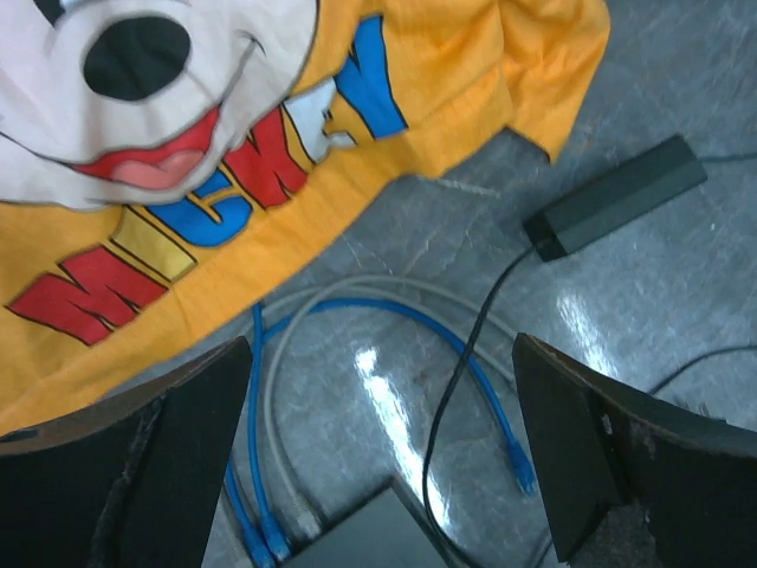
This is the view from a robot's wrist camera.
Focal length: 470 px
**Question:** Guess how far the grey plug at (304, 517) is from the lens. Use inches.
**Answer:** 13.6 inches.

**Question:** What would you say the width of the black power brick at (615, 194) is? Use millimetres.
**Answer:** 37 millimetres.

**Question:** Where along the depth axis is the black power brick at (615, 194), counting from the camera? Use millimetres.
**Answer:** 305 millimetres.

